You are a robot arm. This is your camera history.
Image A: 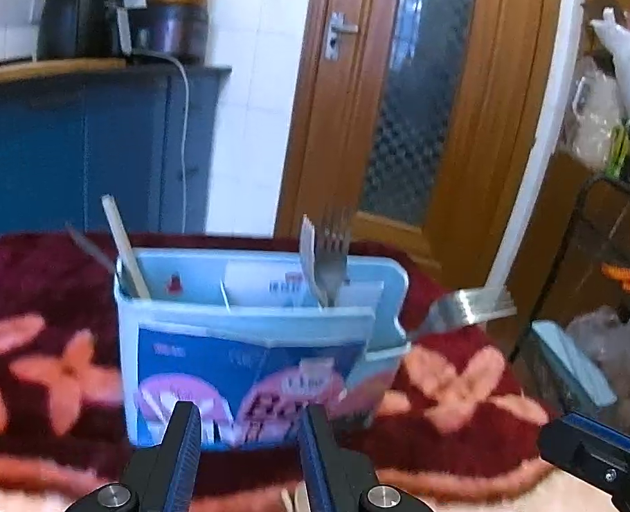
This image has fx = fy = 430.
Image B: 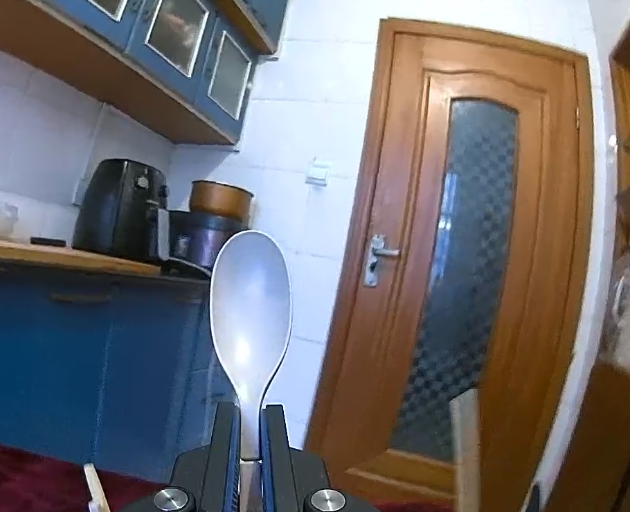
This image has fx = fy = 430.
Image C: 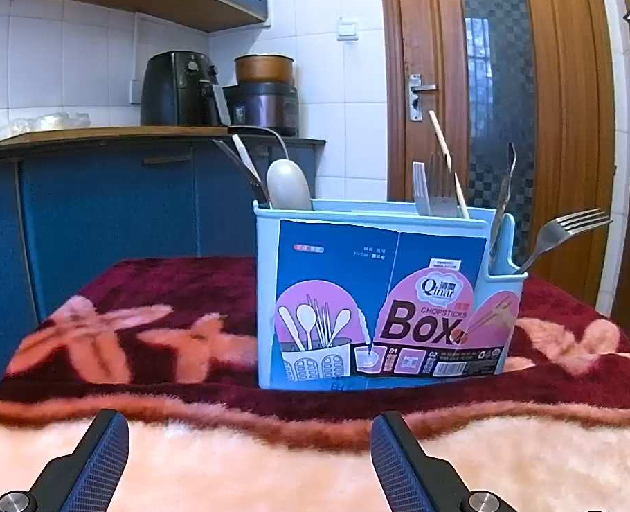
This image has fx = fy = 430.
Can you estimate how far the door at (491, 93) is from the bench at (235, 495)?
1.56m.
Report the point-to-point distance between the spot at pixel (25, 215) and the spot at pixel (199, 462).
0.59m.
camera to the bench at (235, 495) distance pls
0.17m.
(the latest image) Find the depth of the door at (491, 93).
1.38m.
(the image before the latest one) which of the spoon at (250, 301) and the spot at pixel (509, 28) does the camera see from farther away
The spot at pixel (509, 28).
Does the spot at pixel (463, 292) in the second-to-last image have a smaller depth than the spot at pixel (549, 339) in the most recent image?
No.
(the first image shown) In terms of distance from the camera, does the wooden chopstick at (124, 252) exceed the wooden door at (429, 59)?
No.
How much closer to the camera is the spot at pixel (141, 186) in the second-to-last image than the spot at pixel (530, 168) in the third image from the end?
0.31m.
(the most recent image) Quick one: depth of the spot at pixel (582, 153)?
1.29m.
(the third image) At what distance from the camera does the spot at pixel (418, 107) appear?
1.49m.
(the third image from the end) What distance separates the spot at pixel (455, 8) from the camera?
1.26m.
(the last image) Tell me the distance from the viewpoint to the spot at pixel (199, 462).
0.19m.
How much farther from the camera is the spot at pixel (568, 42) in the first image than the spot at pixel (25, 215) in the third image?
0.61m.
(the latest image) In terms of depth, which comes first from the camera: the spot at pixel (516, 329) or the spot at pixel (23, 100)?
The spot at pixel (516, 329).
